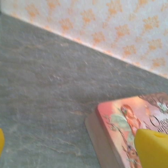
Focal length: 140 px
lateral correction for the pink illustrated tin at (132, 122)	right 13.7 centimetres
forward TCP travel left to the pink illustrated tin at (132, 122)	16.4 centimetres
